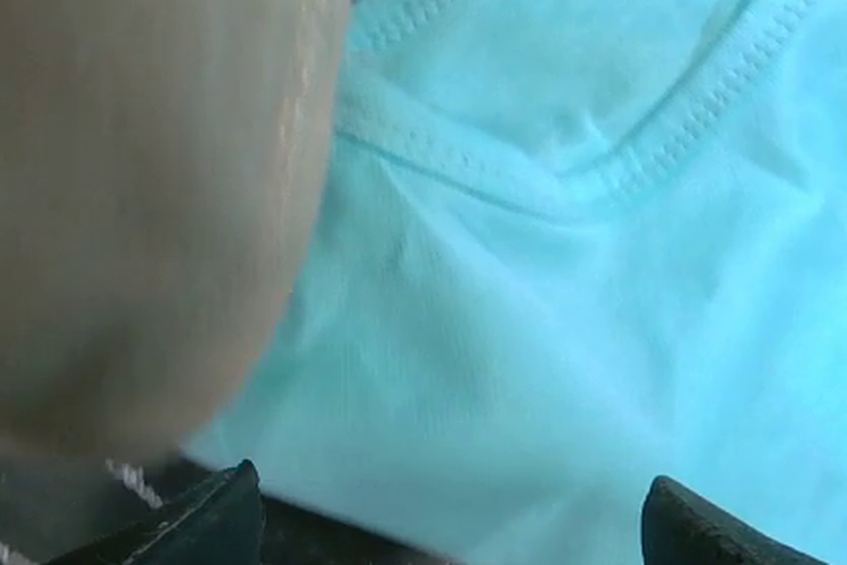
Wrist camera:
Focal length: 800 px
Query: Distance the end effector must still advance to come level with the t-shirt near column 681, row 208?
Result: I'd say 3.2 inches.
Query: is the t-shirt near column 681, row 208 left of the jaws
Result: No.
